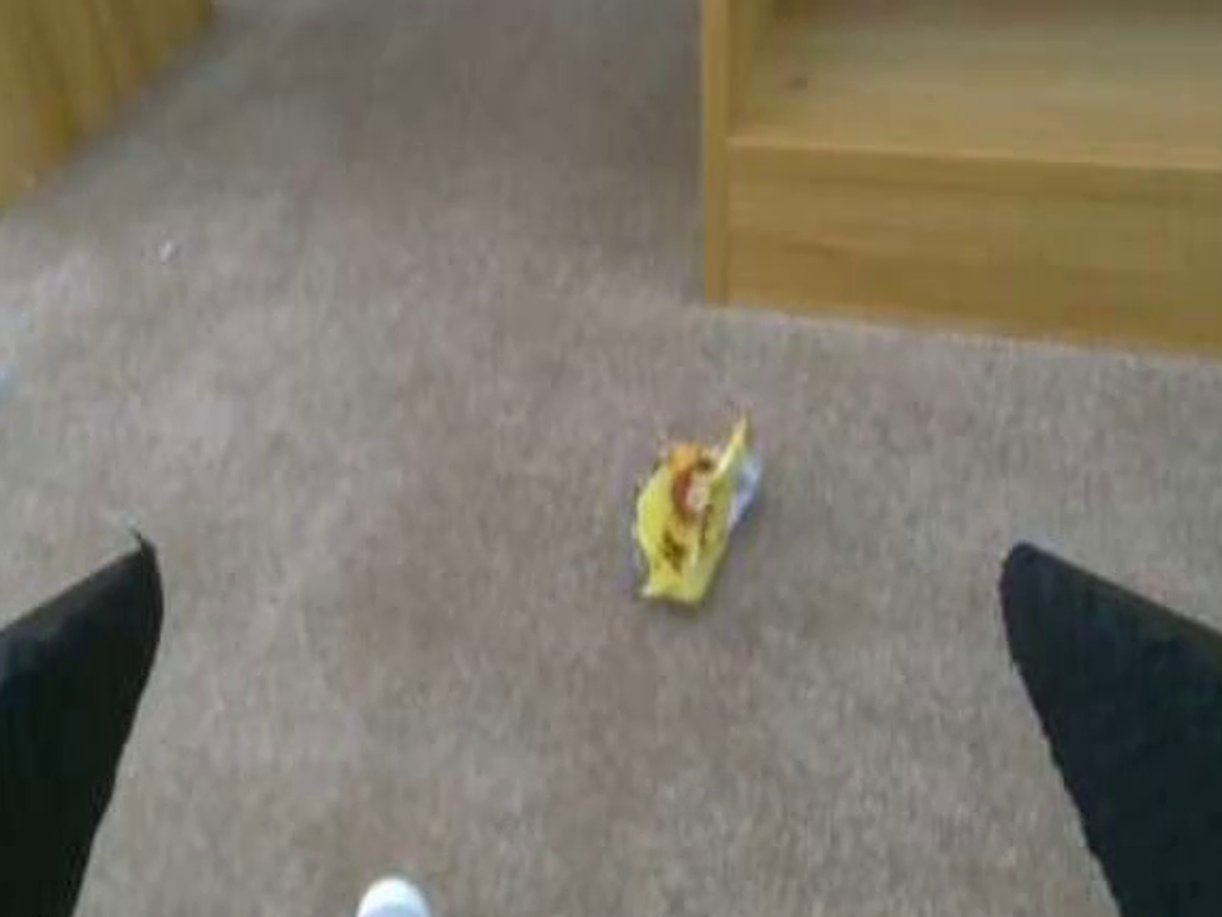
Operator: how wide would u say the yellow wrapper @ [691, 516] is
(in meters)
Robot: To grasp the yellow wrapper @ [691, 516], the gripper must open about 0.052 meters.
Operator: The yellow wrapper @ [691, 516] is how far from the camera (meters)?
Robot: The yellow wrapper @ [691, 516] lies at roughly 0.553 meters from the camera.
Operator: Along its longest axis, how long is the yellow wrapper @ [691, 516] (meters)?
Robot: The actual length of the yellow wrapper @ [691, 516] is close to 0.089 meters.
